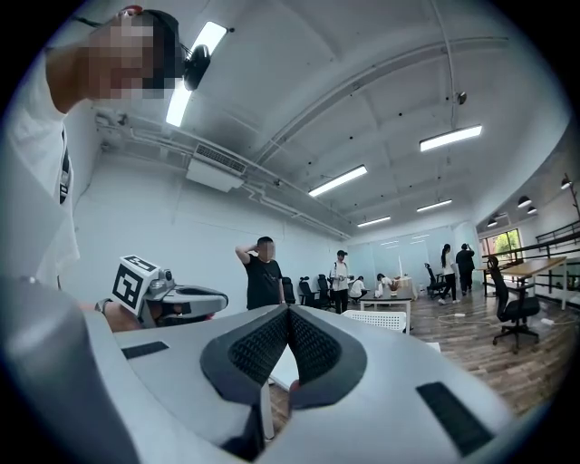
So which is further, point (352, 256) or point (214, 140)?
That's point (352, 256).
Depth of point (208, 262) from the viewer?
The depth is 2.3 meters.
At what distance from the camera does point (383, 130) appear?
That's 1.9 meters.
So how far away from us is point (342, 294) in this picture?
Approximately 3.0 meters.
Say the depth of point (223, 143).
Close to 2.0 meters.
